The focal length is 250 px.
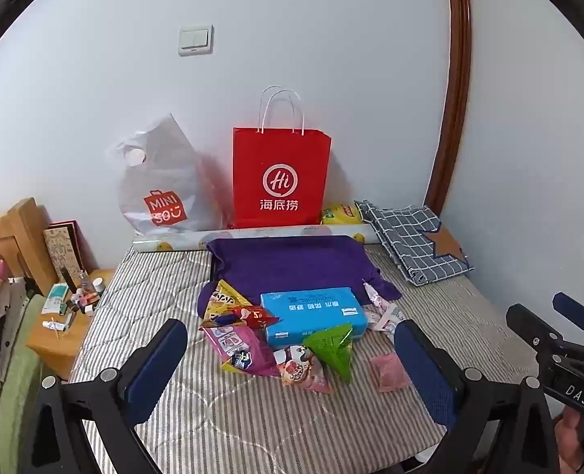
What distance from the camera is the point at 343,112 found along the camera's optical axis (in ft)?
2.085

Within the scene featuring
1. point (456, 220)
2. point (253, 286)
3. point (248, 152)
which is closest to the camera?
point (253, 286)

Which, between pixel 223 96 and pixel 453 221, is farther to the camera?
pixel 453 221

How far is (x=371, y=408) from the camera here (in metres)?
0.274

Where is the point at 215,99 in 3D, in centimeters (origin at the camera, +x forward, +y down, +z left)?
(55.5, -35.8, 19.7)

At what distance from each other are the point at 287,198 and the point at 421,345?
565 millimetres

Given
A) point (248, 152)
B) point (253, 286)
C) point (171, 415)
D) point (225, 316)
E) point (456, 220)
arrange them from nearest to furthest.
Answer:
point (171, 415) → point (225, 316) → point (253, 286) → point (248, 152) → point (456, 220)

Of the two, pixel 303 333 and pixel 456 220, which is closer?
pixel 303 333

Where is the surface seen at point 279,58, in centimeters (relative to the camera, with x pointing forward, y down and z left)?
(52.8, -46.4, 3.3)

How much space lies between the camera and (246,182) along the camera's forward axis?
1.928ft

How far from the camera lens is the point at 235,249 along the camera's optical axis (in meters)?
0.563

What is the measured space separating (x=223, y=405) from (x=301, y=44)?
779mm

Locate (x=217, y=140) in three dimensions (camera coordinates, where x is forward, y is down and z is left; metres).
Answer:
(0.615, -0.260, 0.199)

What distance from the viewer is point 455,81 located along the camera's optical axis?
0.573 meters

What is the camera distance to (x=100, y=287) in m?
0.576

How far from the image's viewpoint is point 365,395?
11.52 inches

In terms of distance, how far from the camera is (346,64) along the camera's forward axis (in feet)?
1.834

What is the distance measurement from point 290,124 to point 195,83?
28.2cm

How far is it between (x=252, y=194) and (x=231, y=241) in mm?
130

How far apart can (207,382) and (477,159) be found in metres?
0.897

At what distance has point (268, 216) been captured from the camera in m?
0.642

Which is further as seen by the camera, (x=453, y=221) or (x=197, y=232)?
(x=453, y=221)

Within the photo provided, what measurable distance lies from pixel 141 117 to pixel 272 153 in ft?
1.257
